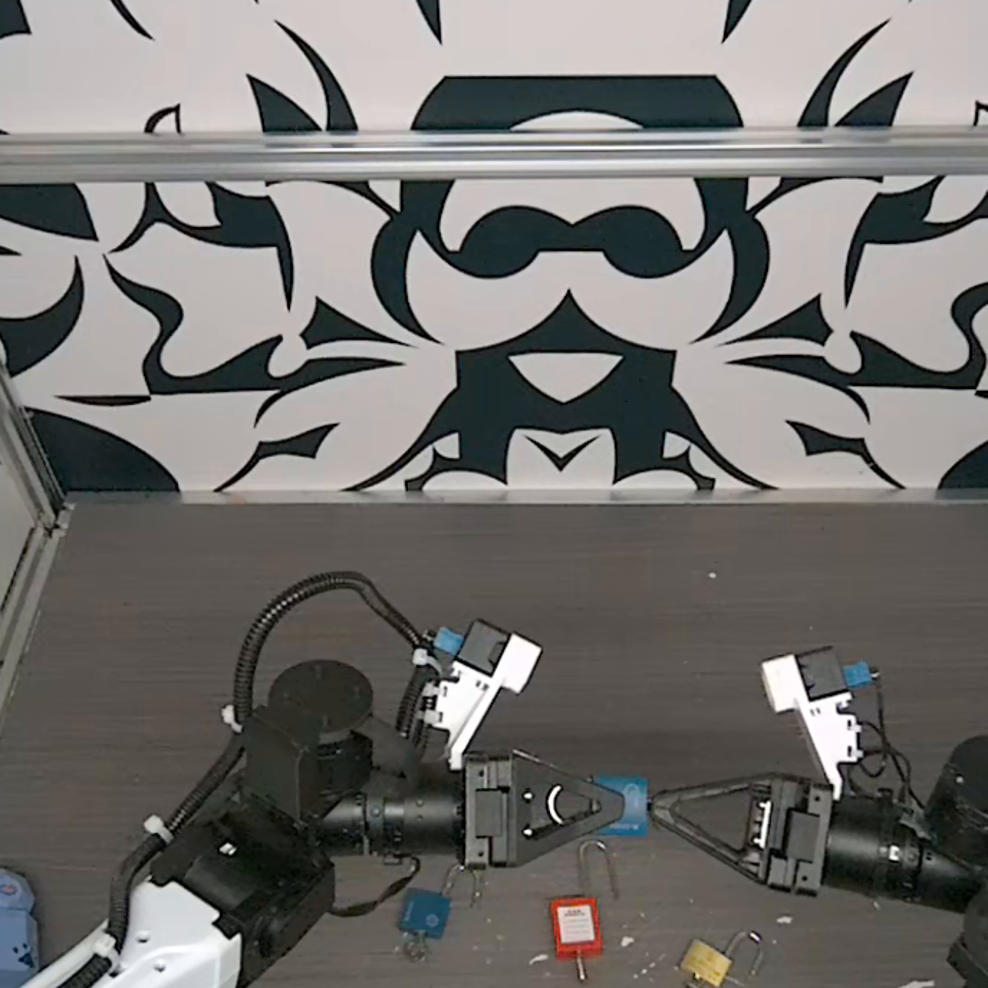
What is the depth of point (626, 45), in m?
0.897
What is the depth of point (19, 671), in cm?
113.9
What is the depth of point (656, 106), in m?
0.944
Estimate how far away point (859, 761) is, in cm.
66.3
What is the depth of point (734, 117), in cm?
95.0
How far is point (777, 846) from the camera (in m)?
0.634
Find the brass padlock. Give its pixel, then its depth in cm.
(711, 964), 89.9 cm
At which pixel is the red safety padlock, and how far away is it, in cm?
(576, 925), 89.8 cm
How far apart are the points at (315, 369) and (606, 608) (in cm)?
42.3
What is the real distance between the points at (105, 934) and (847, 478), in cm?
100.8
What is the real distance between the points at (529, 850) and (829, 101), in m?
0.707
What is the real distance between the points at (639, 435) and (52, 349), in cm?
63.2
